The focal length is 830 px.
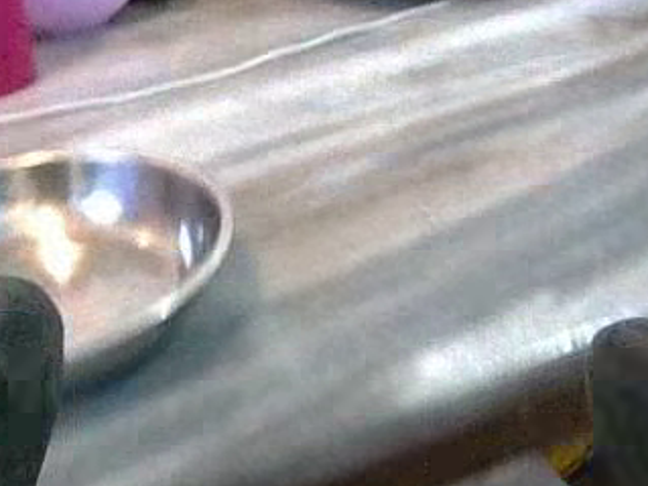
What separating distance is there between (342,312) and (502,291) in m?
0.059

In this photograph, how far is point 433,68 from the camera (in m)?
0.522

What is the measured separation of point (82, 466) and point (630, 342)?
7.05 inches

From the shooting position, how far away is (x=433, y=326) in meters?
0.284

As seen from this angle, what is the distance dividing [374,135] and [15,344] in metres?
0.363

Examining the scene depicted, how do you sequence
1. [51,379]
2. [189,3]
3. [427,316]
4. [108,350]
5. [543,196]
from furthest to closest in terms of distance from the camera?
[189,3]
[543,196]
[427,316]
[108,350]
[51,379]

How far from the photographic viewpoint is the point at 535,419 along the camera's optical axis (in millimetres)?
275

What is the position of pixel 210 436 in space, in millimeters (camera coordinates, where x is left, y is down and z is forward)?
(34, 57, 241)

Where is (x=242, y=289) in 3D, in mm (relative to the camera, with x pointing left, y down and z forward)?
(31, 18, 308)

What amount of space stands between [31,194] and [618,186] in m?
0.254

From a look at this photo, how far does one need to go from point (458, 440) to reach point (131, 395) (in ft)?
0.345

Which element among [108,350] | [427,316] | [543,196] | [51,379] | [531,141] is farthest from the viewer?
[531,141]

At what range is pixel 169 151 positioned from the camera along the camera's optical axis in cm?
43.2

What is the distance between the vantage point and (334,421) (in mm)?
245

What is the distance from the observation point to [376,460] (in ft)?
0.819

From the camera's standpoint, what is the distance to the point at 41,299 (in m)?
0.094

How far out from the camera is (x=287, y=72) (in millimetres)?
536

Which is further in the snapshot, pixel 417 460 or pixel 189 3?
pixel 189 3

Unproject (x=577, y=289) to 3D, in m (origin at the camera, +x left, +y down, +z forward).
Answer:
(-0.090, 0.017, 0.300)

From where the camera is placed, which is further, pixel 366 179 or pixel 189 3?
pixel 189 3

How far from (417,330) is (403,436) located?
0.140ft

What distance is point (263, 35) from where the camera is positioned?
24.17 inches
